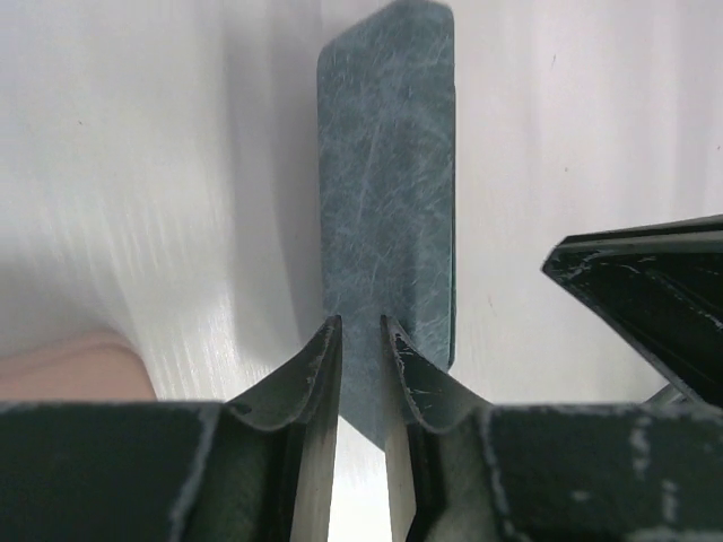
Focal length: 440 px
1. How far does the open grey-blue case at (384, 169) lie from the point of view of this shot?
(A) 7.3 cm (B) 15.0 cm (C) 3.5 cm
B
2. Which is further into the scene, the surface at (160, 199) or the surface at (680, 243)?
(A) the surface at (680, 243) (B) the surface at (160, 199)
B
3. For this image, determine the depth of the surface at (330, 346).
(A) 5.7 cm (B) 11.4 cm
B
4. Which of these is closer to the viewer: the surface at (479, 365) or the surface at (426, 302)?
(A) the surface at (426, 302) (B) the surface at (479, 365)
A
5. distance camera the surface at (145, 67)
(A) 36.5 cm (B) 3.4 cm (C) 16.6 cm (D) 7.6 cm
C
